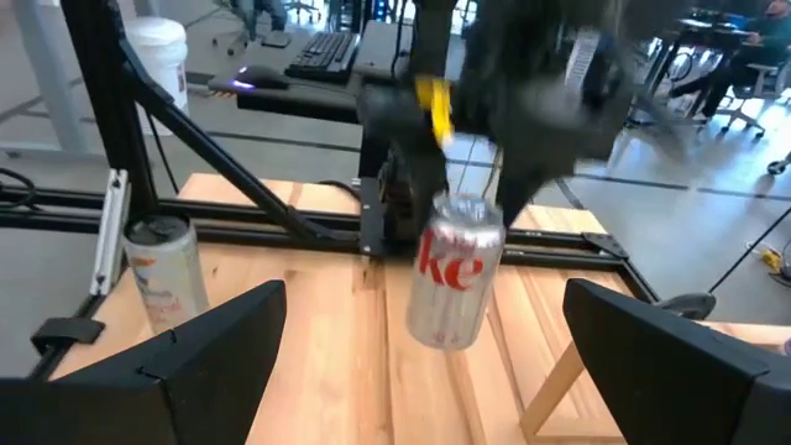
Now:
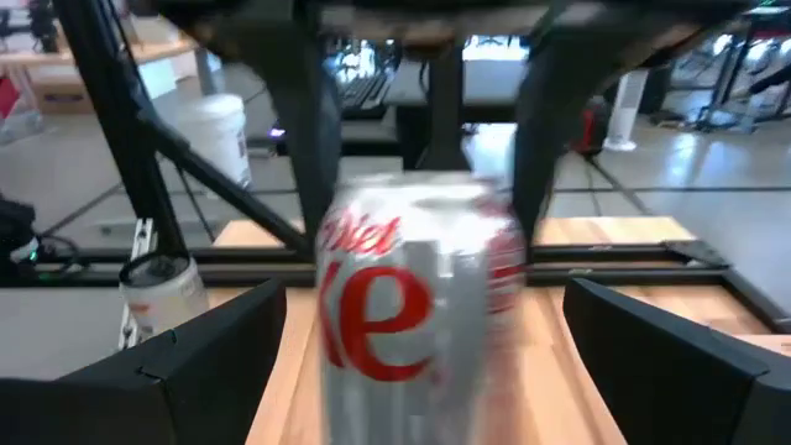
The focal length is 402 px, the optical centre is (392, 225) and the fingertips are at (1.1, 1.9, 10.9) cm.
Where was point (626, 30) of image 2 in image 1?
[583, 131]
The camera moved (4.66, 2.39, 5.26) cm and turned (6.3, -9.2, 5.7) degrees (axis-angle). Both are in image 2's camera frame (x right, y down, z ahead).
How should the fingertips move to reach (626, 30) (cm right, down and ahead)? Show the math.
Match in image 1: (583, 131)
Lens distortion: small
With the camera's turn undone = (583, 131) rotated by (-6.3, 9.2, -5.7) degrees = (654, 147)
Parallax in y = 147 - 30 = 117 px
Pixels from centre = 147 - 225 = -78 px
Depth = (focal length * move down - pixels from centre * move ahead) / parallax = (402 * 2.39 - (-78) * 5.26) / 117 = (960.78 - (-410.28)) / 117 = 1371.06 / 117 = 11.7 cm
Right of the camera ≈ 6.9 cm
Down from the camera ≈ -5.8 cm
Offset = (right, down, depth) - fingertips = (6.9, -5.8, 11.7) - (1.1, 1.9, 10.9) = (5.8, -7.7, 0.8) cm
Between the fingers? no
